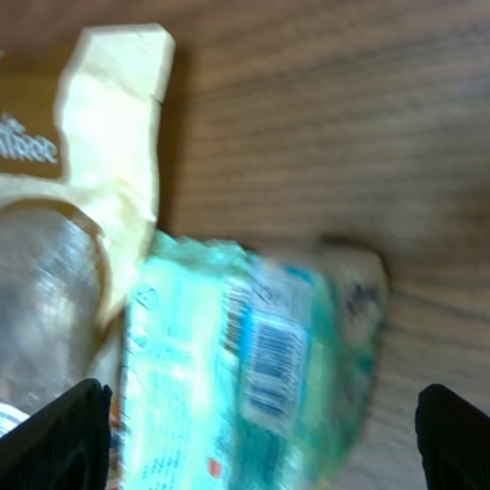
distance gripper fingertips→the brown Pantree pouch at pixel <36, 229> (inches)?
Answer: 5.5
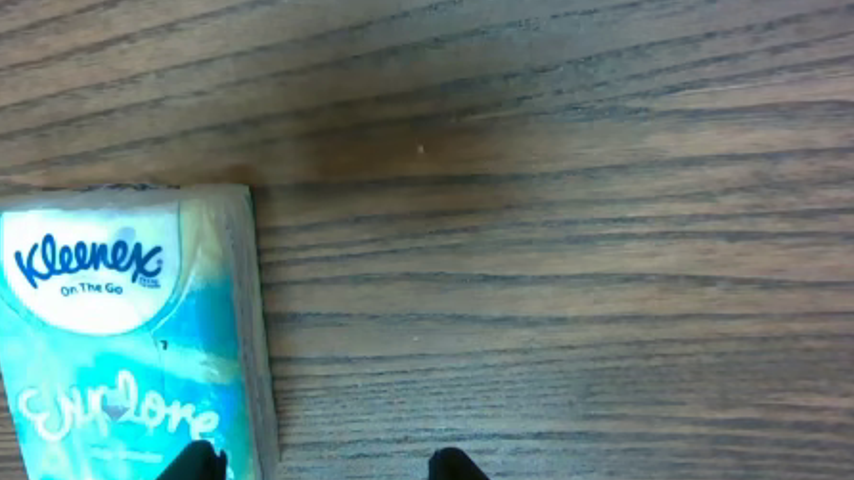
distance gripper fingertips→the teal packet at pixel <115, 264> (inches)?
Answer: 2.2
